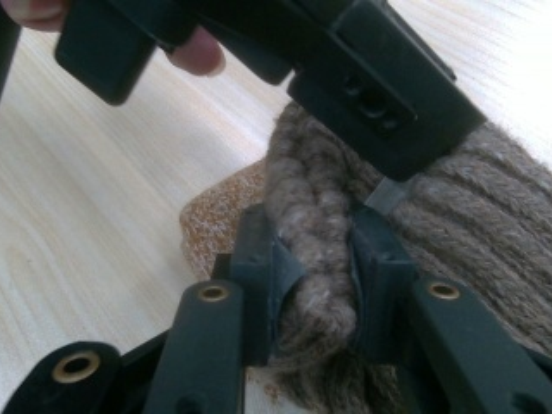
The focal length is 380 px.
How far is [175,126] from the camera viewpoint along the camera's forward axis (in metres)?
0.20

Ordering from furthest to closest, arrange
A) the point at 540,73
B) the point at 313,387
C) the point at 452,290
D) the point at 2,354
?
the point at 540,73
the point at 2,354
the point at 313,387
the point at 452,290

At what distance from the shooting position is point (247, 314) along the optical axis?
0.240 ft

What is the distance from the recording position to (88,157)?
194 millimetres

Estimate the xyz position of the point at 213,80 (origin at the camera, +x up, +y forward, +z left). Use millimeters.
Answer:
(71, 210, 36)

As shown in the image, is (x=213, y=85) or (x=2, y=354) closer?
(x=2, y=354)

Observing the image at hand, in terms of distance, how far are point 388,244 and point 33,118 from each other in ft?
0.70

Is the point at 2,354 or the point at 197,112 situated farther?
the point at 197,112

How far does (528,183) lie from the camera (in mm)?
85

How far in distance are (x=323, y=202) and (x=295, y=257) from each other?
0.055 feet

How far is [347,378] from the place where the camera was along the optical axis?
0.09 meters

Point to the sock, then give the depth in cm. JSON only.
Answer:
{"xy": [319, 259], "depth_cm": 8.4}

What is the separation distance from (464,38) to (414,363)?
201mm

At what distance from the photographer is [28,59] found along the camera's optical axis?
0.23 m

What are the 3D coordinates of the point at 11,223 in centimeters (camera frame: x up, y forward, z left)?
(-0.8, 18.0, 13.0)

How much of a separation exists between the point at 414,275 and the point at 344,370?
0.03 meters

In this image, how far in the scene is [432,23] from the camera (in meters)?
0.21

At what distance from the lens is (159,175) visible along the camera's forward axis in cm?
18.8
